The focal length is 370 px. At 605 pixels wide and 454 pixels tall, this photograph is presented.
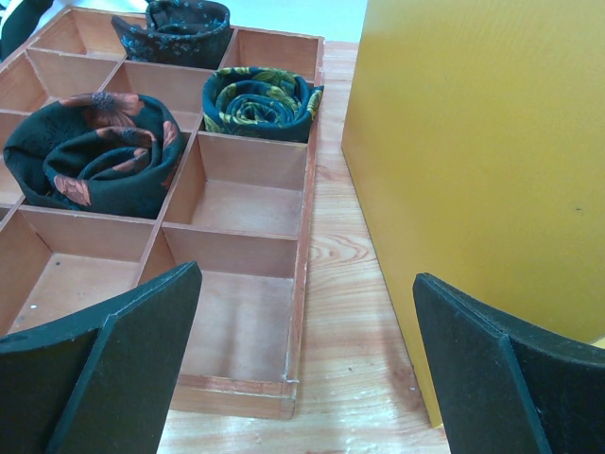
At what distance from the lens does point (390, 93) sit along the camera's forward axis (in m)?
0.22

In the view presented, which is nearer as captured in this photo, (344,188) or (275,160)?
(275,160)

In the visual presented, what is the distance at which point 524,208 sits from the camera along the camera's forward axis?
12.3 centimetres

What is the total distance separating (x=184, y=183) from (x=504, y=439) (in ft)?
0.73

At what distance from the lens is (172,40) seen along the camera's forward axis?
30.3 centimetres

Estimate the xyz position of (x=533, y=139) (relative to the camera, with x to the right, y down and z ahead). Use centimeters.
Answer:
(7.2, -2.9, 11.7)

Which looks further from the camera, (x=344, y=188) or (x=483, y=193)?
(x=344, y=188)

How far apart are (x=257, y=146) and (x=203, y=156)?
0.04 meters

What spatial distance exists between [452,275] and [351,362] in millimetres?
88

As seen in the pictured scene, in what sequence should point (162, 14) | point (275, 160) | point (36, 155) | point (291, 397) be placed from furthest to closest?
1. point (162, 14)
2. point (275, 160)
3. point (36, 155)
4. point (291, 397)

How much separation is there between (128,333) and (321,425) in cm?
14.6

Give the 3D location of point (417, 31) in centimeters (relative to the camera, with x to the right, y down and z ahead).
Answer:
(5.5, -10.0, 18.4)

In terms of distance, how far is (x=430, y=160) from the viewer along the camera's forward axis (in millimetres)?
182

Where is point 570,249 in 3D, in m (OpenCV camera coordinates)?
(0.076, 0.005, 0.106)

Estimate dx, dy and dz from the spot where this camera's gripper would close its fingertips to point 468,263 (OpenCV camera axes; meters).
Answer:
(0.069, -0.004, 0.008)

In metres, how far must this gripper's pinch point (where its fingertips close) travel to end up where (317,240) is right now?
0.13

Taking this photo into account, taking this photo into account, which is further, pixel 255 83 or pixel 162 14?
pixel 162 14

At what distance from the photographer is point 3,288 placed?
20.7 cm

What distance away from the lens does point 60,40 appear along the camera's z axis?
0.35m

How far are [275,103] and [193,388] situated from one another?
212 mm

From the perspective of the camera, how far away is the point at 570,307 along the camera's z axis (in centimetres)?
10.8

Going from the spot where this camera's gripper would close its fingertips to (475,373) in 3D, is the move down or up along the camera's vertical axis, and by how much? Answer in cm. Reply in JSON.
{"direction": "down", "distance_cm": 1.9}

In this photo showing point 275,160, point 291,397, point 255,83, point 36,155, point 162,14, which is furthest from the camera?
point 162,14

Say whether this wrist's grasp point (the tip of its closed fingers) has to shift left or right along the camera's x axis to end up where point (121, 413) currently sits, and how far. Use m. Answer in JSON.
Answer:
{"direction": "left", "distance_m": 0.045}

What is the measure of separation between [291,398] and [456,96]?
15.1 cm

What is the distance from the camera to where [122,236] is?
225mm

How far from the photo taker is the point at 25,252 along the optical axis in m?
0.22
